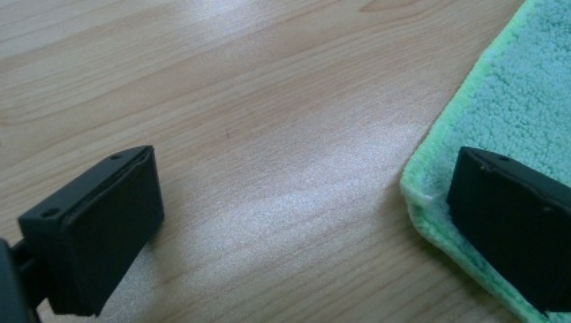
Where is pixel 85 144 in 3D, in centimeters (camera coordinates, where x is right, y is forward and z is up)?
(-7.2, 10.5, 0.6)

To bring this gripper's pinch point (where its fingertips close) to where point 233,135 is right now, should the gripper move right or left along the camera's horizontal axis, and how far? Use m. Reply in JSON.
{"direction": "left", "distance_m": 0.024}

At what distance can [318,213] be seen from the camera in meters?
0.10

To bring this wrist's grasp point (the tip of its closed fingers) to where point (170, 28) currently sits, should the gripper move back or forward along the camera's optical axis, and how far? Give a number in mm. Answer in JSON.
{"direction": "forward", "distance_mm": 19}

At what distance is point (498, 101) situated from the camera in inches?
3.97

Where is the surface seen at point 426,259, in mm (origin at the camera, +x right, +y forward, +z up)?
(44, 91, -30)

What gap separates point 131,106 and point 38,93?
0.124 ft

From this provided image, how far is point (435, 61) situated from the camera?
12.2 cm

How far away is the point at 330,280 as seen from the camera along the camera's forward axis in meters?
0.09

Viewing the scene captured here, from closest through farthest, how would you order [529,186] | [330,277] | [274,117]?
[529,186] → [330,277] → [274,117]

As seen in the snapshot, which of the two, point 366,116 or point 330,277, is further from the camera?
point 366,116

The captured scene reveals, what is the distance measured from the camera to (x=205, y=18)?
13.0 centimetres

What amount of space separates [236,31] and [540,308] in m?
0.13

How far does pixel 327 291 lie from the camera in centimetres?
8.7

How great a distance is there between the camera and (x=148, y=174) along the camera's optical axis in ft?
0.25

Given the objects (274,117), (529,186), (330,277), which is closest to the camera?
(529,186)

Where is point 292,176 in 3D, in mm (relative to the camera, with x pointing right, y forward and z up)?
(2, 101, -5)

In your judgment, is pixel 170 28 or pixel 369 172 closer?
pixel 369 172

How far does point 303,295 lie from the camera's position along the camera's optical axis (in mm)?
86

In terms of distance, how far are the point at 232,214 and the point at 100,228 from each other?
0.04 m

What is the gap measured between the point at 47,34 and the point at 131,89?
5.0 cm

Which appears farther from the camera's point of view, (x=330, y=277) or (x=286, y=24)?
(x=286, y=24)

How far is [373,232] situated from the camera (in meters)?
0.09

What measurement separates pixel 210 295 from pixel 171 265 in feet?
0.05

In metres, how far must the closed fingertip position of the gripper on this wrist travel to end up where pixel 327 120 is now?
0.02

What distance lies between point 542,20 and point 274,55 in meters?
0.11

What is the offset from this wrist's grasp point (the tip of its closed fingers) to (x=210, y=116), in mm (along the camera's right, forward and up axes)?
(-33, 2, 12)
